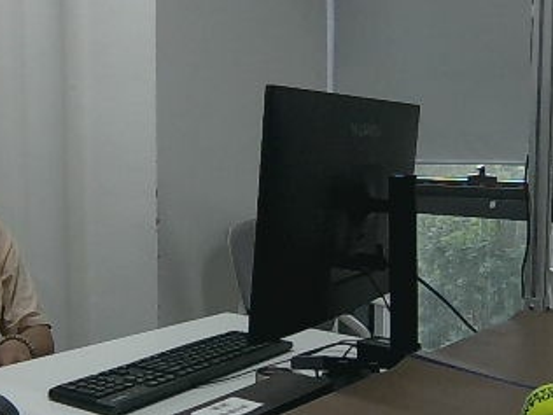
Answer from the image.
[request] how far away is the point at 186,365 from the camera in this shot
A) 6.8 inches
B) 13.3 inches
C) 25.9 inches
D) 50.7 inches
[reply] D) 50.7 inches
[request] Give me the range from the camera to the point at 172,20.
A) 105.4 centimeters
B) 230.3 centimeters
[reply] B) 230.3 centimeters
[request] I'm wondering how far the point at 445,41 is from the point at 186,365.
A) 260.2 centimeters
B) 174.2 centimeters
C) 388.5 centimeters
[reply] B) 174.2 centimeters
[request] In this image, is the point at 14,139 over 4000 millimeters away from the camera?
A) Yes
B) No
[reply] B) No
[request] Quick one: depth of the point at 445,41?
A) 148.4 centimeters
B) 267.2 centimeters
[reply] B) 267.2 centimeters
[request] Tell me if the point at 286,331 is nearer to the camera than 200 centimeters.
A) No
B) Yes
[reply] B) Yes
